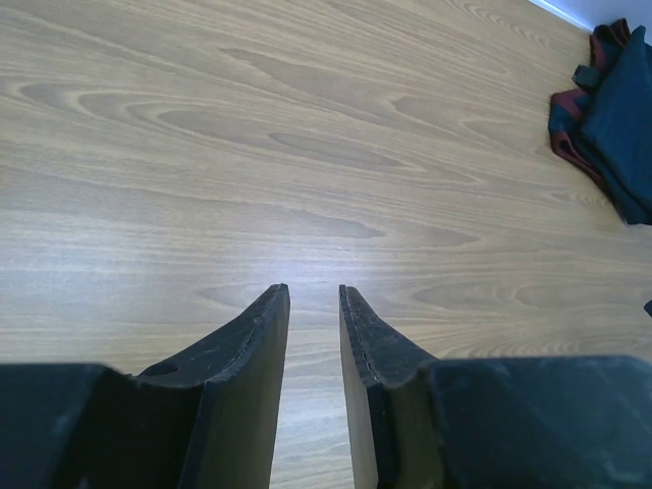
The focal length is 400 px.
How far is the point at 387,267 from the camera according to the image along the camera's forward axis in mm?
410

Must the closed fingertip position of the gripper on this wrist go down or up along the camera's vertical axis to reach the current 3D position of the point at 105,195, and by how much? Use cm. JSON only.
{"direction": "up", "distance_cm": 5.8}

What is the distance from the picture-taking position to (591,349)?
21.37 inches

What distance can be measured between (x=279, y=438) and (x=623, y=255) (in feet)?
1.939

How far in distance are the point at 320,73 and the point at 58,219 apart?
27.3 centimetres

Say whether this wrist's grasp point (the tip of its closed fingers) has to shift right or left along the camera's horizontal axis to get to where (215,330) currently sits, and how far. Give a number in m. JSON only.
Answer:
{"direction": "left", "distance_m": 0.025}

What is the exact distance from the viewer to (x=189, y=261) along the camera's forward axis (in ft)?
1.062

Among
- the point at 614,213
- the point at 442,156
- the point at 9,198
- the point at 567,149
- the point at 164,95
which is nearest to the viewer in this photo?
the point at 9,198

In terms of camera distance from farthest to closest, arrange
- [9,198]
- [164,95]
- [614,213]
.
[614,213]
[164,95]
[9,198]

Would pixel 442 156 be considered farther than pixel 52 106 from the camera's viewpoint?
Yes

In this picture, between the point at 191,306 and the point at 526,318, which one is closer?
the point at 191,306

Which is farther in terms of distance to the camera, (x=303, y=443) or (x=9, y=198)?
(x=303, y=443)

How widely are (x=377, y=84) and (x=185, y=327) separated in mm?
405

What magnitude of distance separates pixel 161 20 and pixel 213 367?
0.361 m

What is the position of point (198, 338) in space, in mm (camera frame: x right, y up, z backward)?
(-31, -21, -94)

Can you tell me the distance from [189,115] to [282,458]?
303 millimetres

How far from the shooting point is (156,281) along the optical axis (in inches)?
12.21

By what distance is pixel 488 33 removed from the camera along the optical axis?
0.538 meters

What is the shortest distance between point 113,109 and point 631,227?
73.4 centimetres

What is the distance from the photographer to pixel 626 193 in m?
0.583

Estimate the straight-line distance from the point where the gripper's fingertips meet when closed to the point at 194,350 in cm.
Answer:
6.4

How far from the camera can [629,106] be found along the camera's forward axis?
0.568 metres

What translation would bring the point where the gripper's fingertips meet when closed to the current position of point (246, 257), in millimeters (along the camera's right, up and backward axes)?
(-66, 10, -196)

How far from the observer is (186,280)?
12.63 inches

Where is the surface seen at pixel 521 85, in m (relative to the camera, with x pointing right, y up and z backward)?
(0.270, 0.232, -0.555)

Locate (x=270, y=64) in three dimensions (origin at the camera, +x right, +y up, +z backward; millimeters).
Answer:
(-56, 179, -382)

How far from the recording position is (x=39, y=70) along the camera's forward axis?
29.4 centimetres
